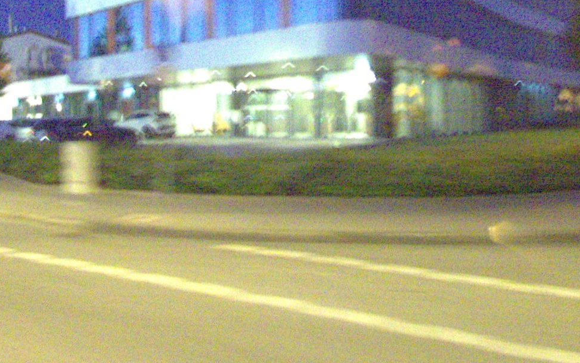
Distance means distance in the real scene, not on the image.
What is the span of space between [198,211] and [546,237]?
5223 mm

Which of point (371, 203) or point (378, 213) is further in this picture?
point (371, 203)

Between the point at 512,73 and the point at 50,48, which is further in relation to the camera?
the point at 50,48

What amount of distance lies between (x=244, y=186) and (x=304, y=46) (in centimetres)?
1058

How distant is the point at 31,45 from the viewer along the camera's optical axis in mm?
69438

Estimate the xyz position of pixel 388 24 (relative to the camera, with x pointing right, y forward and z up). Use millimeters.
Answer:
(3650, 22994, 5769)

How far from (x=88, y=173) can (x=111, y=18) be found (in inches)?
729

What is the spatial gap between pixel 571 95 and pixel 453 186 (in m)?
45.8

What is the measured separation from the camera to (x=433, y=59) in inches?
1062

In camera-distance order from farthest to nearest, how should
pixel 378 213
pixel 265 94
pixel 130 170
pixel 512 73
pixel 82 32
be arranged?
pixel 512 73 > pixel 82 32 > pixel 265 94 > pixel 130 170 > pixel 378 213

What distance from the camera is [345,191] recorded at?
10749 millimetres

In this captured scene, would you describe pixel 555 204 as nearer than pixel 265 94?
Yes

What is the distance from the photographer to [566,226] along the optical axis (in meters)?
8.41

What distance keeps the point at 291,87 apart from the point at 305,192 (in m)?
19.4

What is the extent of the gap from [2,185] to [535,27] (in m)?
38.3

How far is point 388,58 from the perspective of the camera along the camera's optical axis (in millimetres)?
22414

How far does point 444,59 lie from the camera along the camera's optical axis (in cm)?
2814

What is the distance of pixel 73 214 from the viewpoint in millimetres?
10568

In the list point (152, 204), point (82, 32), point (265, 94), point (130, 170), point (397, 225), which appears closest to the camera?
point (397, 225)

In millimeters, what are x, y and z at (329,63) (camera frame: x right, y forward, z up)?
(1445, 22943, 4342)

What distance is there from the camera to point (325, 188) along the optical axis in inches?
422

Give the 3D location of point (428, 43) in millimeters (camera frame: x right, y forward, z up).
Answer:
(5750, 26234, 5699)

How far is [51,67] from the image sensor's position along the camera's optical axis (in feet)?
233
